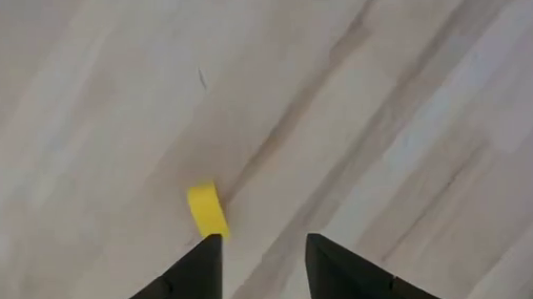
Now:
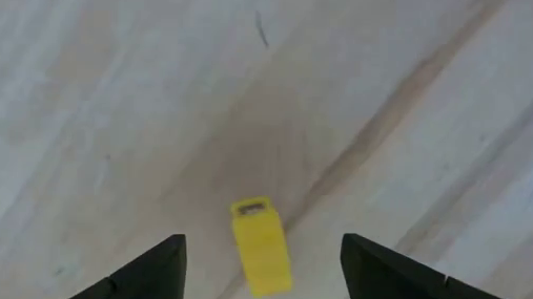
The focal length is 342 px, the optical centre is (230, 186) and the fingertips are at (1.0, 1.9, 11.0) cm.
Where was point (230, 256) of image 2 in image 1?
[187, 222]
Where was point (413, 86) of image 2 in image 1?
[299, 107]
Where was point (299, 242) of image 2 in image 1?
[236, 210]
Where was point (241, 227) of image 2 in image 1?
[194, 203]
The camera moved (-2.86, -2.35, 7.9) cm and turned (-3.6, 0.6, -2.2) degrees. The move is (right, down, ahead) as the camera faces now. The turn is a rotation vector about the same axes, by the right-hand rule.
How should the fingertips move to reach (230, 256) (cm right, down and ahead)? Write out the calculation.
Same point in image 1: (187, 222)
Lens distortion: small
Corrected for the turn = (187, 222) rotated by (3.6, -0.6, 2.2) degrees = (183, 199)
Disparity in y = 199 - 256 = -57 px
Pixels from centre = 199 - 186 = 13 px
Depth = (focal length × move down - pixels from centre × move ahead) / disparity = (342 × (-2.35) - 13 × 7.9) / (-57) = (-803.7 - 102.7) / (-57) = -906.4 / (-57) = 15.9 cm
Right of the camera = (x - centre x) × depth / focal length = (230 - 230) × 15.9 / 342 = 0.0 cm
Down from the camera = (y - centre y) × depth / focal length = (256 - 186) × 15.9 / 342 = 3.3 cm
From the fingertips = (right, down, depth) - fingertips = (0.0, 3.3, 15.9) - (1.0, 1.9, 11.0) = (-1.0, 1.4, 4.9) cm
Between the fingers? no
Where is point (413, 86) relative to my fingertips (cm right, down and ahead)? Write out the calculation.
Same point in image 1: (299, 107)
Lens distortion: small
Corrected for the turn = (299, 107) rotated by (3.6, -0.6, 2.2) degrees = (300, 87)
Disparity in x = 300 - 413 = -113 px
Pixels from centre = 300 - 230 = 70 px
Depth = (focal length × move right - pixels from centre × move ahead) / disparity = (342 × (-2.86) - 70 × 7.9) / (-113) = (-978.12 - 553) / (-113) = -1531.12 / (-113) = 13.5 cm
Right of the camera = (x - centre x) × depth / focal length = (413 - 230) × 13.5 / 342 = 7.2 cm
Down from the camera = (y - centre y) × depth / focal length = (86 - 186) × 13.5 / 342 = -3.9 cm
From the fingertips = (right, down, depth) - fingertips = (7.2, -3.9, 13.5) - (1.0, 1.9, 11.0) = (6.2, -5.8, 2.5) cm
Between the fingers? no
